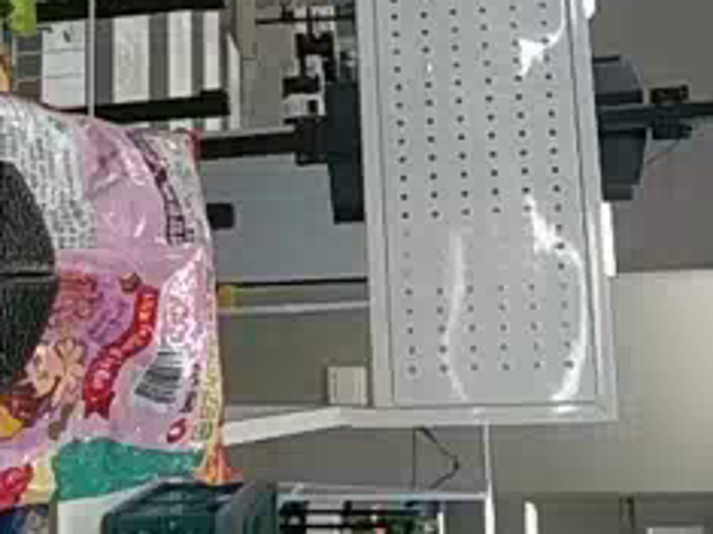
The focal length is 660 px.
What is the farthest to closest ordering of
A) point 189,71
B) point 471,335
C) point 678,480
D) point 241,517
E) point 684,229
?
point 189,71, point 684,229, point 678,480, point 241,517, point 471,335

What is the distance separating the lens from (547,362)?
1.780 feet

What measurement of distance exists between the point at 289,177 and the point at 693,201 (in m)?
1.723

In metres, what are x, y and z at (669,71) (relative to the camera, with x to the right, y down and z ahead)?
(1.356, -0.860, 3.067)

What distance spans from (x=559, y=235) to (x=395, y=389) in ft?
0.598

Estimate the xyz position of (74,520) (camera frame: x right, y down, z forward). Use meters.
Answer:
(-0.430, 0.387, 0.954)

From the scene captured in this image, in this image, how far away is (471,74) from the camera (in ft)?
1.886

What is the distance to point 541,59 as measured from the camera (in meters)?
0.578

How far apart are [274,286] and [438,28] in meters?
1.694

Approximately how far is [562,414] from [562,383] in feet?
0.079

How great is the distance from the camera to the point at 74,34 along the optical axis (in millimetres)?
2754

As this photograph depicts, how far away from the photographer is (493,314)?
0.549 meters

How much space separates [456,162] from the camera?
1.852ft

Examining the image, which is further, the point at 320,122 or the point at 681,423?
the point at 681,423

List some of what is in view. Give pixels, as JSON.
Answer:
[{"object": "pink bag", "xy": [131, 213]}]

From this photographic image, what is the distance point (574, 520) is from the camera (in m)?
2.919

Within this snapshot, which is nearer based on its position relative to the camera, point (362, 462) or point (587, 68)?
point (587, 68)

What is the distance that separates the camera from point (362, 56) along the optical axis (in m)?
0.575
